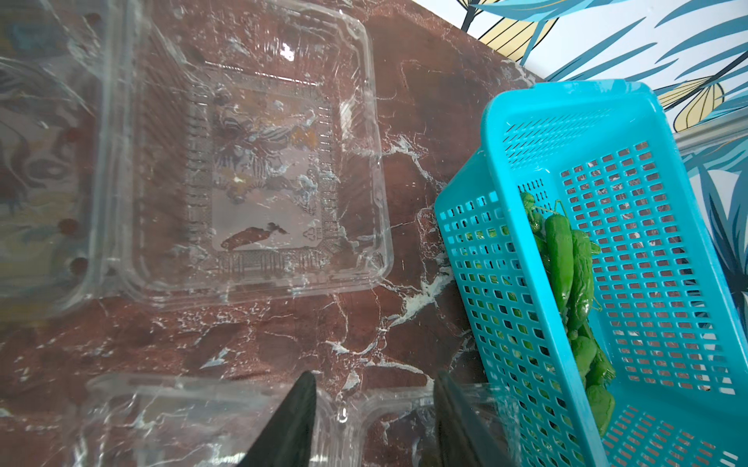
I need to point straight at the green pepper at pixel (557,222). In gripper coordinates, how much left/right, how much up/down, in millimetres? right by 186mm, down by 23mm
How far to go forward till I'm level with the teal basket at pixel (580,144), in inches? 9.8in
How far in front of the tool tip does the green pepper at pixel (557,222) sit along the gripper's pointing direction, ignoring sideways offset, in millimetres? 177mm
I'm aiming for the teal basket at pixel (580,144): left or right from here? right
